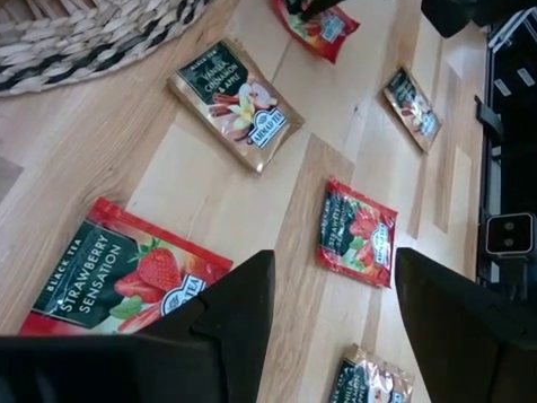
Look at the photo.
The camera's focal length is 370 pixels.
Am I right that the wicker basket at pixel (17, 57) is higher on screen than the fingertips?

yes

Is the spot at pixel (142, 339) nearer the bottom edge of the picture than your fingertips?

yes

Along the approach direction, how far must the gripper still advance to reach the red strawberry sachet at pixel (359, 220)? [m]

0.160

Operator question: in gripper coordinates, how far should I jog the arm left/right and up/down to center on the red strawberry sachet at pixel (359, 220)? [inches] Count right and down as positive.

1.2, 2.0

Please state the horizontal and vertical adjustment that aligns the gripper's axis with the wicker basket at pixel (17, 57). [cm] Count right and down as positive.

-13.8, -6.2

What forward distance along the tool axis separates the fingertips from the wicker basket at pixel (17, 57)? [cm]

7.7

